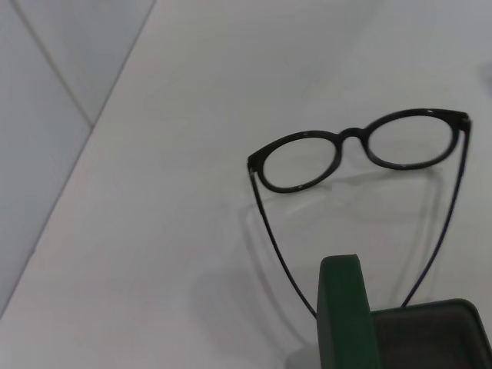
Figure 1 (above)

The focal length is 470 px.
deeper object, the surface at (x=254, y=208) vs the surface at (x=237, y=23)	The surface at (x=237, y=23)
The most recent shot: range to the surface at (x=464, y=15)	0.441 meters
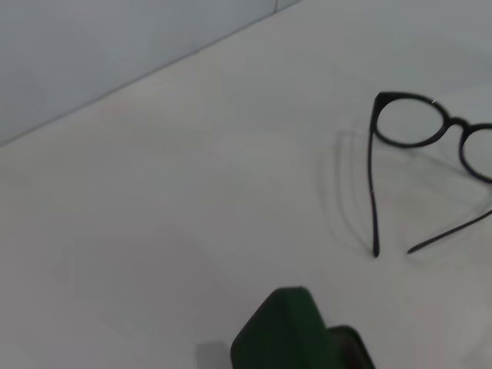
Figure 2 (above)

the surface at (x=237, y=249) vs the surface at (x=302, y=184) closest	The surface at (x=237, y=249)
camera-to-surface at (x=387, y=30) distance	0.595 meters
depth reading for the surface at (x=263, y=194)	0.372 meters
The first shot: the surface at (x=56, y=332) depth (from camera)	0.326 meters
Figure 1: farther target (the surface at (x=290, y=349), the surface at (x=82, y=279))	The surface at (x=82, y=279)
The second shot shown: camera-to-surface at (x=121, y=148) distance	0.383 meters
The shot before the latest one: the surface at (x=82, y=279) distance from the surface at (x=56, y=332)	0.041 meters
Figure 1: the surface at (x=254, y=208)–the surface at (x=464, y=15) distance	0.279 meters
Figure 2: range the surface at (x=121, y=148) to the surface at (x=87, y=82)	0.062 meters
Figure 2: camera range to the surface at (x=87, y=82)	0.386 meters
